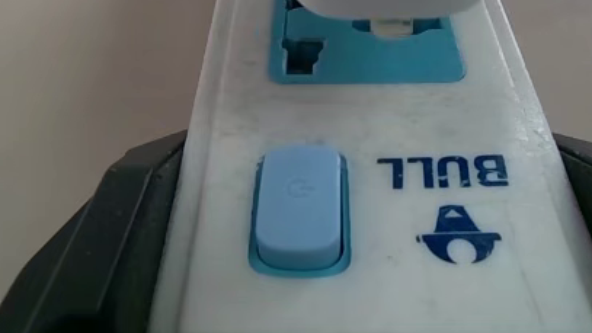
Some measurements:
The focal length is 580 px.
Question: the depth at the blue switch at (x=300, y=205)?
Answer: 75 mm from the camera.

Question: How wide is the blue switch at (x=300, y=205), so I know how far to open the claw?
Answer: It's about 12 mm across.

